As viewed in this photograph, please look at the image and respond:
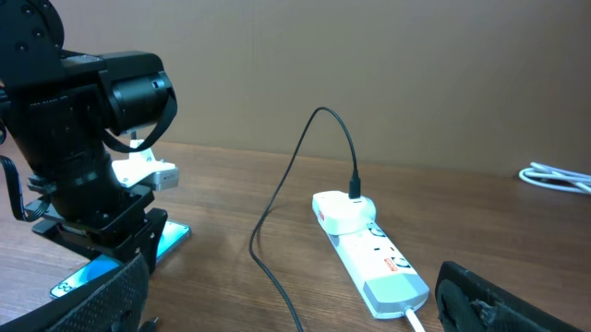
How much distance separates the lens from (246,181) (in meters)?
0.540

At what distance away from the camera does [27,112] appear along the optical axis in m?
0.210

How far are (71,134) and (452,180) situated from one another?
575 millimetres

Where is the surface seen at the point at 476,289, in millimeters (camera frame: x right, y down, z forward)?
(47, 31, 75)

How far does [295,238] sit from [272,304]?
10.7 cm

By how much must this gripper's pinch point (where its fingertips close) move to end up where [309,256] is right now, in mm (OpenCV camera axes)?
(21, 78, 272)

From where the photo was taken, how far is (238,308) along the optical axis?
29.8 cm

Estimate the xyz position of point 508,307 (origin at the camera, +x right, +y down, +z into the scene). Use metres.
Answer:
(0.047, 0.031, 0.065)

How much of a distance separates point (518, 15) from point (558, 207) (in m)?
0.314

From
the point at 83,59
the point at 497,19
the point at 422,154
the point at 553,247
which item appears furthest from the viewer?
the point at 422,154

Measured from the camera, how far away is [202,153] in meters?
0.644

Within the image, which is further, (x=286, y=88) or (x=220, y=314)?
(x=286, y=88)

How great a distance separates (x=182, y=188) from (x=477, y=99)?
54.3 centimetres

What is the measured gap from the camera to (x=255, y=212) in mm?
450

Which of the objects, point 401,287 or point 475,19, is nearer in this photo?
point 401,287

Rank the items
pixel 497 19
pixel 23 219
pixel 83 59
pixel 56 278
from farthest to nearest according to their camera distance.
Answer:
pixel 497 19 > pixel 56 278 > pixel 23 219 > pixel 83 59

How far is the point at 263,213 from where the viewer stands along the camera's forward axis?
17.58 inches

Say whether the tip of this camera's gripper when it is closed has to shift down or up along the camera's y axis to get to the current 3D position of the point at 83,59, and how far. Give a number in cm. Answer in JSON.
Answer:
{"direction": "up", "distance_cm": 11.8}

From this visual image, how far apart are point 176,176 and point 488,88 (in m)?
0.531

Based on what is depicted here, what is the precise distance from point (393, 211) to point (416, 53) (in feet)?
0.922

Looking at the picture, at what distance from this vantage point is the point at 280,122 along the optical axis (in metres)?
0.630

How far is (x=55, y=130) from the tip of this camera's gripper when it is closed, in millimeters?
229

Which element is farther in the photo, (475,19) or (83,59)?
(475,19)

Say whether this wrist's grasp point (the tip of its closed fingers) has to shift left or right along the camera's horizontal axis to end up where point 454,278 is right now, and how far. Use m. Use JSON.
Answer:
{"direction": "right", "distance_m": 0.047}

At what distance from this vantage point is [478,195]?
0.509 m

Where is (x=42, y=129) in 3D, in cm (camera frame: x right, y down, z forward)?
(-18.5, -2.6, 21.9)

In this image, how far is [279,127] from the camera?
63.7cm
